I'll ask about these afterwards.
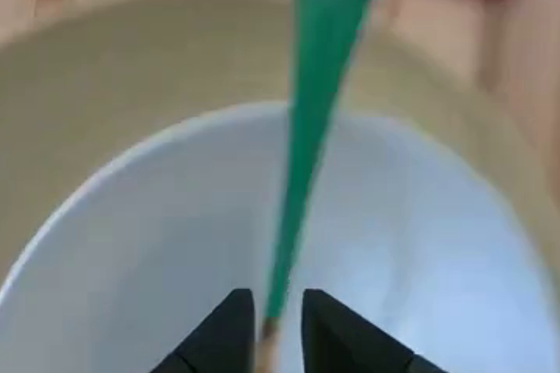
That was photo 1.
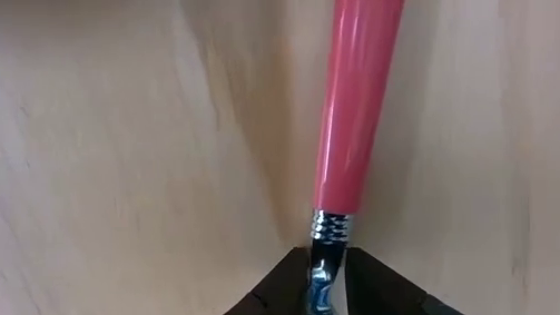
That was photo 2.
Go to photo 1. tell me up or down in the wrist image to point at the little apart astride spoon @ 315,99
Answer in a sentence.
For the fingers to point right at the little apart astride spoon @ 315,99, the wrist-cam view says move up.
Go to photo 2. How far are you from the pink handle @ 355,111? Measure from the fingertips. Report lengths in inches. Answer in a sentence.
The straight-line distance between the gripper tips and the pink handle @ 355,111 is 1.8 in.
